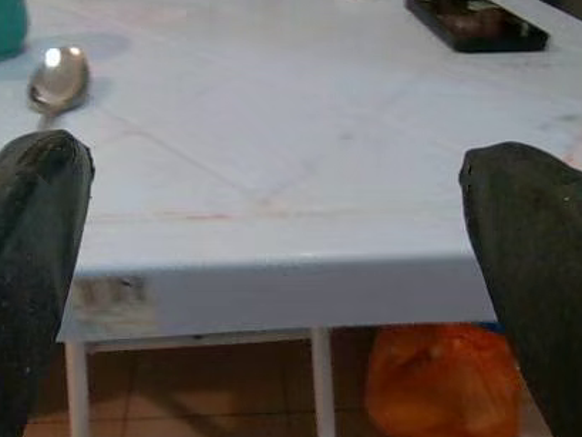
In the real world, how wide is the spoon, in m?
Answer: Roughly 0.040 meters.
